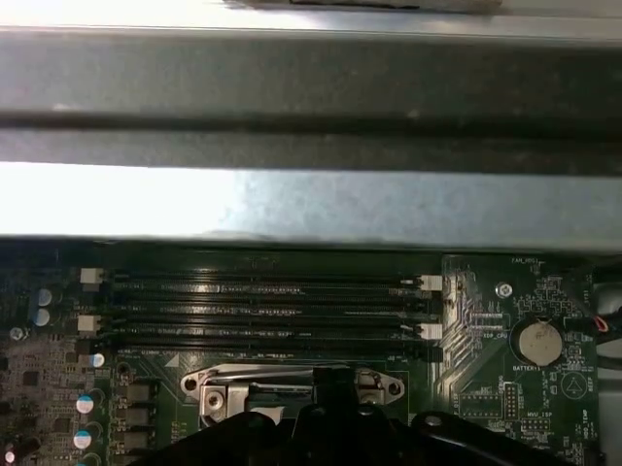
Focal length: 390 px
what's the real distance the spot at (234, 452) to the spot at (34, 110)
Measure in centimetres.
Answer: about 9.0 centimetres
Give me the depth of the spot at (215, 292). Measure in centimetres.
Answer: about 18.0 centimetres
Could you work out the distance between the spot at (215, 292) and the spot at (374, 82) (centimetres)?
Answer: about 15.9 centimetres
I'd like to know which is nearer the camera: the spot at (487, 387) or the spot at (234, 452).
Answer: the spot at (234, 452)
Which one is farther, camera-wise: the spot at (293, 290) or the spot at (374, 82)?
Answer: the spot at (293, 290)
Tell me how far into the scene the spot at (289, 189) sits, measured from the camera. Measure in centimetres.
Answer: about 3.5 centimetres
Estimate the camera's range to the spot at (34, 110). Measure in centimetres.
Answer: about 3.4 centimetres
